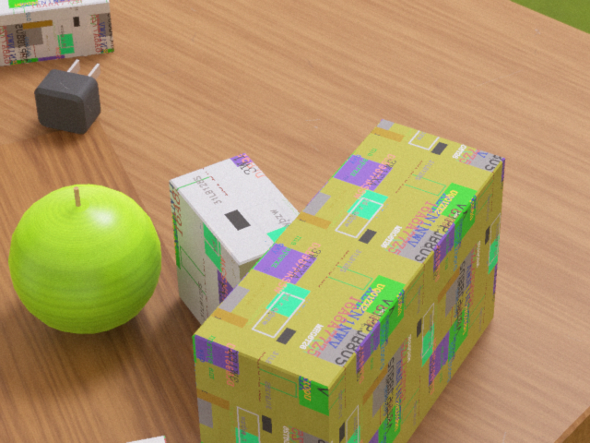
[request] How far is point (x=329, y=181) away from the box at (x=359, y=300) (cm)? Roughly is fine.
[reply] They're about 8 centimeters apart.
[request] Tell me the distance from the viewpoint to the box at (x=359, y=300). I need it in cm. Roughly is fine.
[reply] Estimated at 69 centimeters.
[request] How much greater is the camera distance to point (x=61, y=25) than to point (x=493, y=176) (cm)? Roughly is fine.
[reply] 23 centimeters more distance.
